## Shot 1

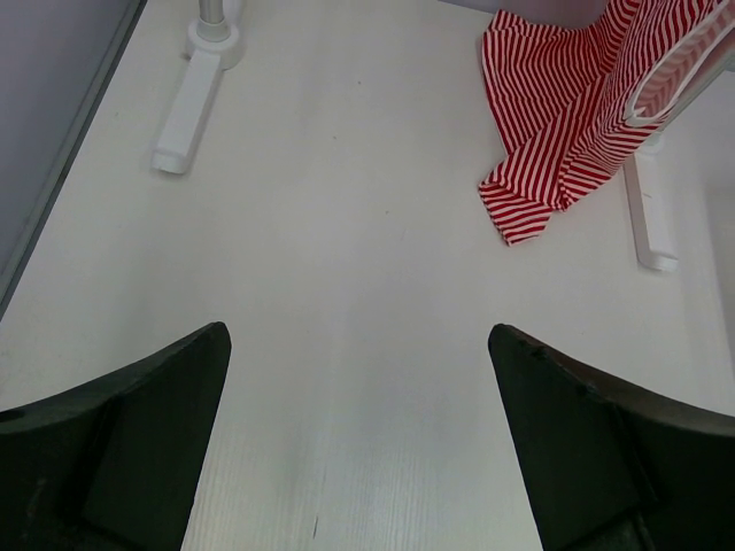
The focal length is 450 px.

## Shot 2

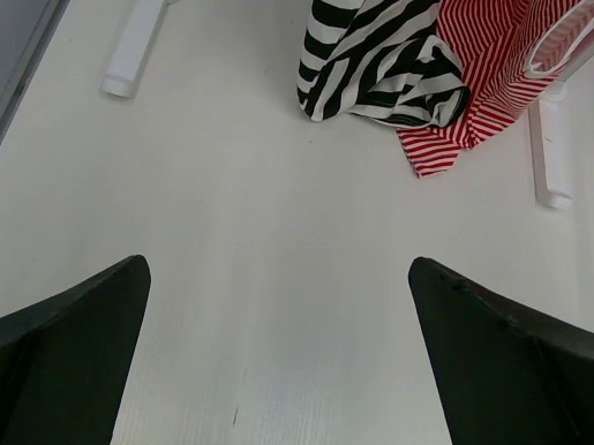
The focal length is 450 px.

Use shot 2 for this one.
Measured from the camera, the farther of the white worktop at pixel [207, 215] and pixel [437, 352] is the white worktop at pixel [207, 215].
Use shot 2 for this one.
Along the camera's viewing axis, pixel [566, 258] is 54.1 centimetres out.
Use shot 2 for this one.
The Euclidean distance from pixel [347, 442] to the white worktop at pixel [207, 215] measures 25.5 centimetres.
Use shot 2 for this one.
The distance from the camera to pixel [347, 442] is 41.7 centimetres.
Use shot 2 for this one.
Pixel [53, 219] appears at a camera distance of 42.8 centimetres.
